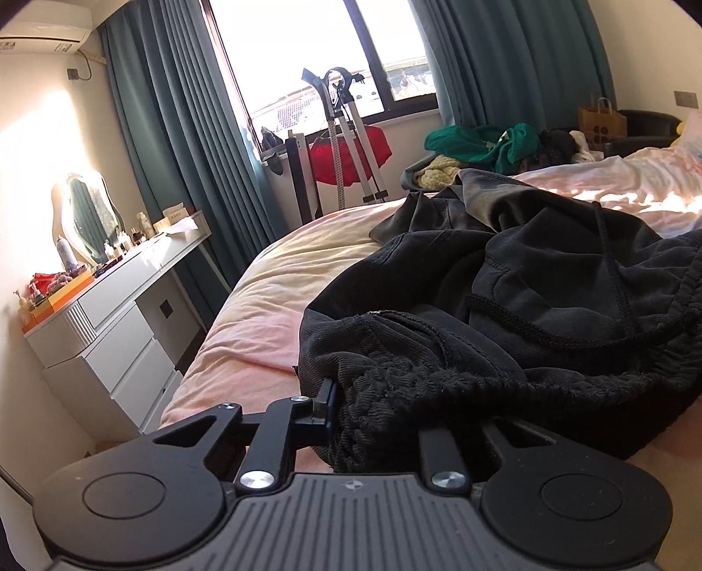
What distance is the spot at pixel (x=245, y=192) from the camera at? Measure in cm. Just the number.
169.3
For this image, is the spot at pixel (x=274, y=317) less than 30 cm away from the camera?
No
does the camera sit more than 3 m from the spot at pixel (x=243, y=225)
No
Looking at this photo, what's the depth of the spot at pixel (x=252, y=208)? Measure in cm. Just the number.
174.0
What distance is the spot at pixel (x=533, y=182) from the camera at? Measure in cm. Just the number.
61.3
